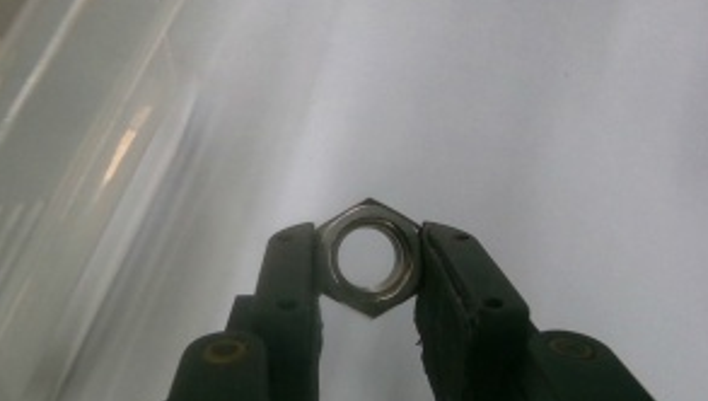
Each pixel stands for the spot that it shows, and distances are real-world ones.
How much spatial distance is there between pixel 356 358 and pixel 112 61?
0.413 feet

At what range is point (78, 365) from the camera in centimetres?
14.9

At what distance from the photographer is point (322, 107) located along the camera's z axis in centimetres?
18.4

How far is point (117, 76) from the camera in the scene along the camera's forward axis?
170mm

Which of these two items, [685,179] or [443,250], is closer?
[443,250]

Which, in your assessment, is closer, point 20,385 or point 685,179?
point 20,385

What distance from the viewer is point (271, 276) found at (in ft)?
0.273

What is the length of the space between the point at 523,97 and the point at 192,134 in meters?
0.121

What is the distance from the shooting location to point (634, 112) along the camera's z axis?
0.691 ft

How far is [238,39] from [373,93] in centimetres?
5.0

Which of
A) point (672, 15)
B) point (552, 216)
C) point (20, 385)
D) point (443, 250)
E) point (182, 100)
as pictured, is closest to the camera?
point (443, 250)

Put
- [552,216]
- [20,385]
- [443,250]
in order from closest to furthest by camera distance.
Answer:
[443,250], [20,385], [552,216]

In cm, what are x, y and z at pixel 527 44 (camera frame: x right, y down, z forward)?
(6.5, -5.9, 20.7)

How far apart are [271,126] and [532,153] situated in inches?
3.76

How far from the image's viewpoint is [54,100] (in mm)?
163

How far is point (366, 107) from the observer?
18.7 cm

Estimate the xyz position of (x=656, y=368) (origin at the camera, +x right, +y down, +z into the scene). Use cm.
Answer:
(10.8, 6.0, 19.0)

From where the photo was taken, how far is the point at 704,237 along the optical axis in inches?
8.09

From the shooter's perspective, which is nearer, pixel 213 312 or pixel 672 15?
pixel 213 312

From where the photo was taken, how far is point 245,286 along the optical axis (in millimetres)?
165

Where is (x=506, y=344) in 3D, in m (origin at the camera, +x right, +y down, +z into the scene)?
(0.020, 0.019, 0.069)

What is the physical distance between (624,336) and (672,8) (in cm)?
13.4
